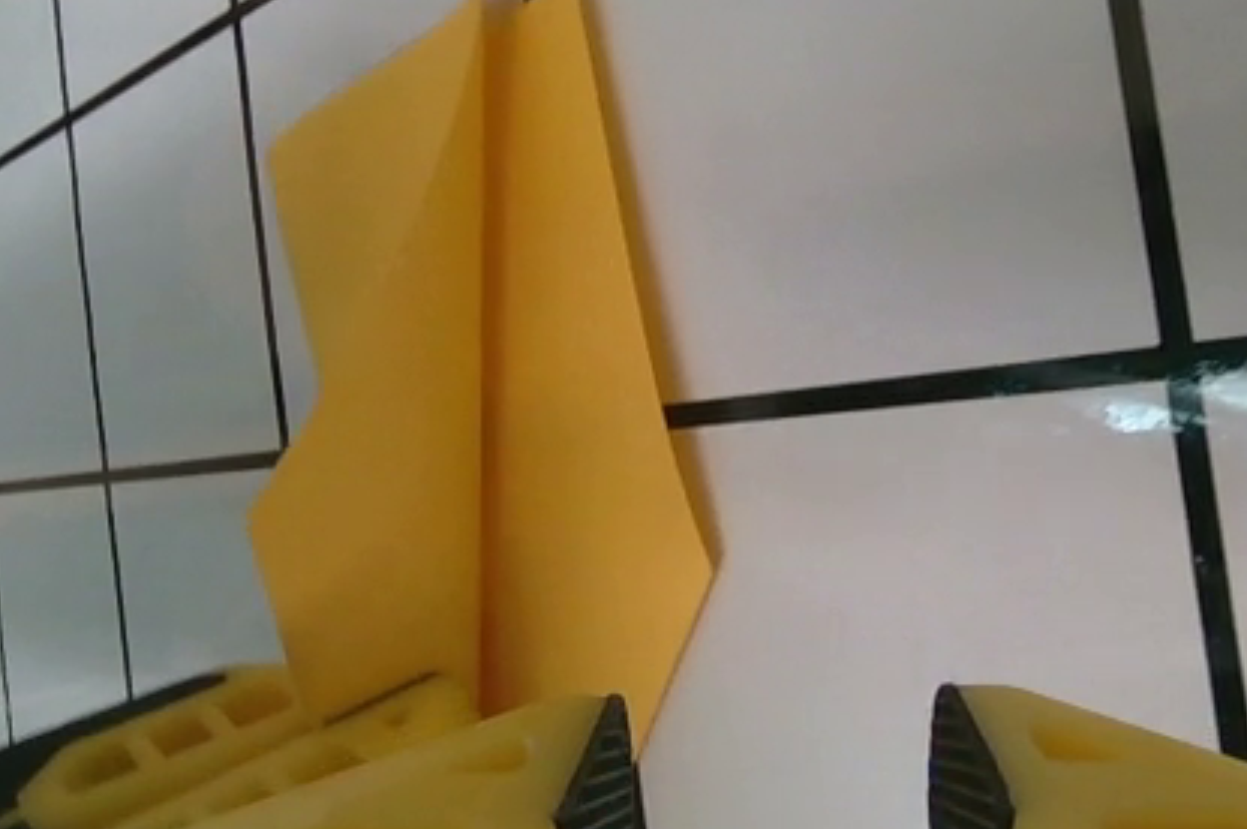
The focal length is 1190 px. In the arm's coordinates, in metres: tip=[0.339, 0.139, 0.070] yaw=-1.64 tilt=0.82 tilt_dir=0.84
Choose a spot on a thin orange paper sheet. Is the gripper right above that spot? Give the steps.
Thin orange paper sheet: pixel (473, 515)
Where the gripper would land: (1112, 603)
Error right in the picture ≈ -0.115 m
Error up in the picture ≈ 0.001 m
Picture right, in the arm's axes = (cos(yaw), sin(yaw)) = (cos(-1.64), sin(-1.64)) = (-0.069, -0.998)
Picture up, in the arm's axes = (-sin(yaw), cos(yaw)) = (0.998, -0.069)
Move = error right × picture right + error up × picture up = -0.115 × (-0.069, -0.998) + 0.001 × (0.998, -0.069) = (0.009, 0.115) m
New position = tip + move = (0.339, 0.139) + (0.009, 0.115) = (0.348, 0.254) m
Distance to move = √(0.009² + 0.115²) = 0.115 m
Lined up (within 0.02 m)? 0.115 ≥ 0.02, so no
